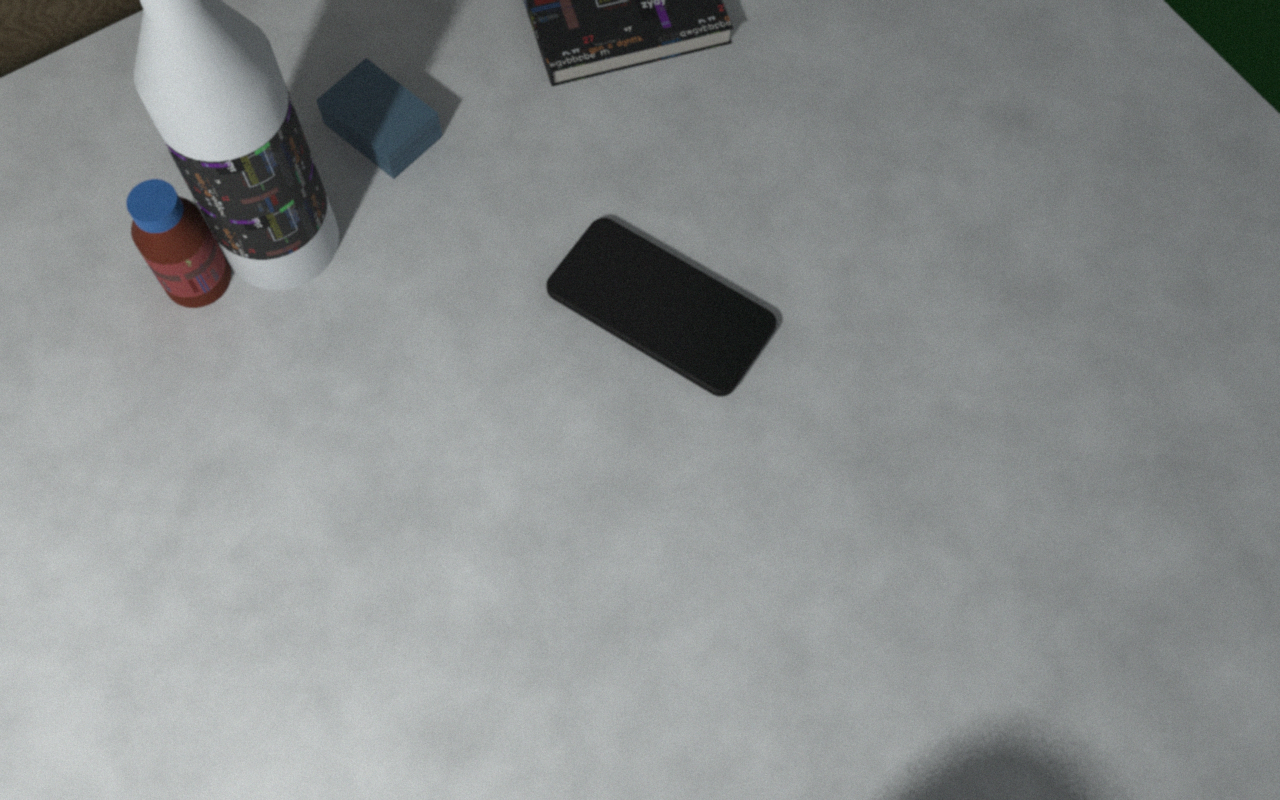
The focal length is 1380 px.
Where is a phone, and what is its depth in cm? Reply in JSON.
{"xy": [662, 306], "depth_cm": 89.7}
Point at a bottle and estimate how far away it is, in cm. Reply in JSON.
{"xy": [177, 244], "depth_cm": 84.0}
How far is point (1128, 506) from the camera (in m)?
0.851
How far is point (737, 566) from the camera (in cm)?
83.4
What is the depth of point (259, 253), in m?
0.865
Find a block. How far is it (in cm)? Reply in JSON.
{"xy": [380, 118], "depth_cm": 93.2}
